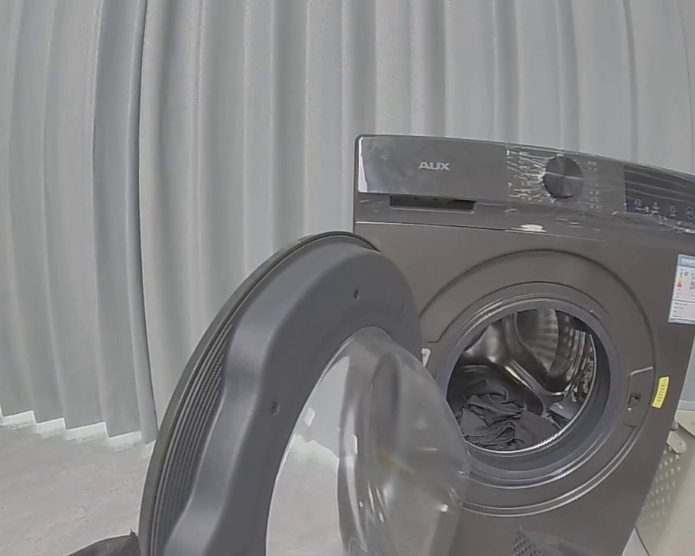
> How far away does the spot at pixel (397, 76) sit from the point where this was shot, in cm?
104.2cm
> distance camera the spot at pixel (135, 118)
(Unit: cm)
103.9cm
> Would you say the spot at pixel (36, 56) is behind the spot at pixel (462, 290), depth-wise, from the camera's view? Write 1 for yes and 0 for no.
1
